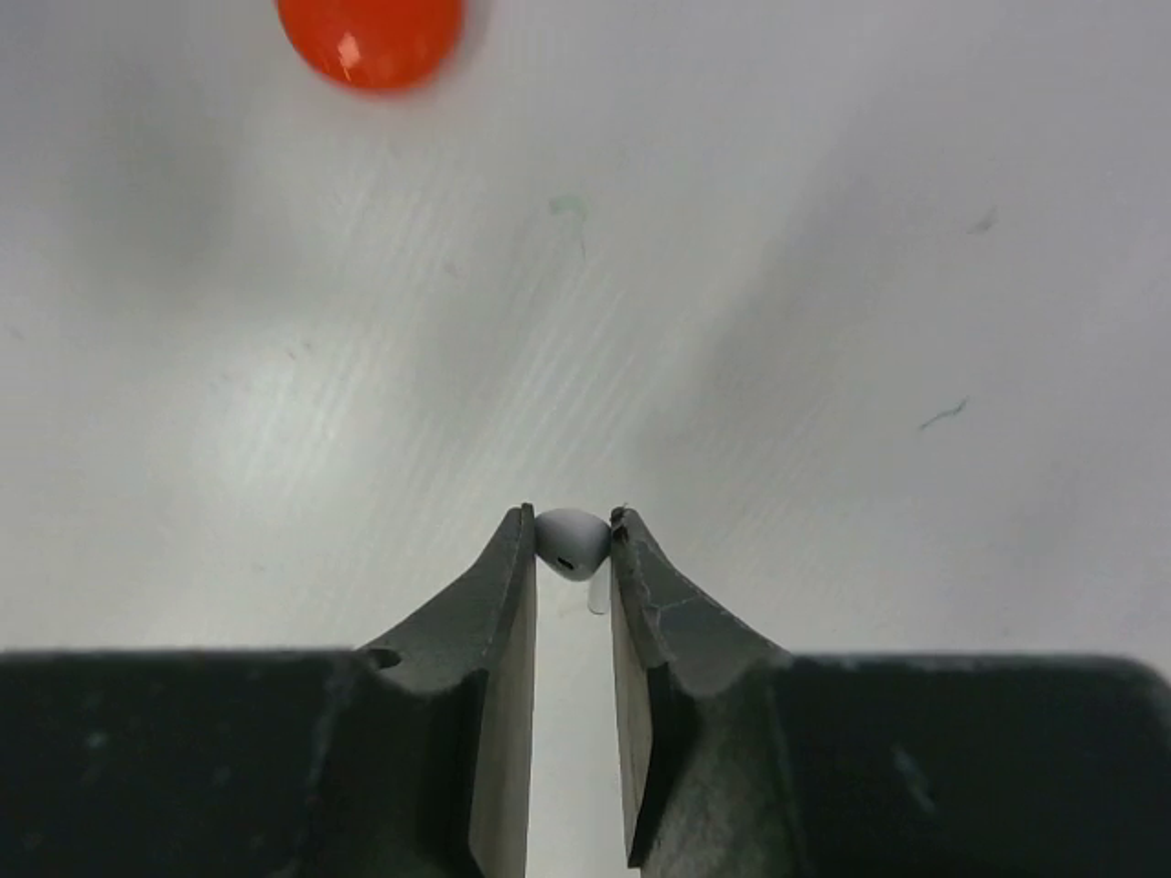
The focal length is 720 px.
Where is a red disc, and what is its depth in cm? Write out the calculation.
Location: (368, 44)
Edges: (293, 44), (454, 44)
Size in the image = 454 − 293 = 161 px
Physical size ≈ 4.3 cm
Distance = focal length × physical size ÷ size in the image = 720 × 4.3 ÷ 161 = 19.2 cm
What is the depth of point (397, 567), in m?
0.245
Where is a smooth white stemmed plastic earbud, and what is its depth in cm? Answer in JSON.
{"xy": [571, 535], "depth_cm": 13.9}
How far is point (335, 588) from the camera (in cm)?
24.7
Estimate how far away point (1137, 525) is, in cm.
23.9
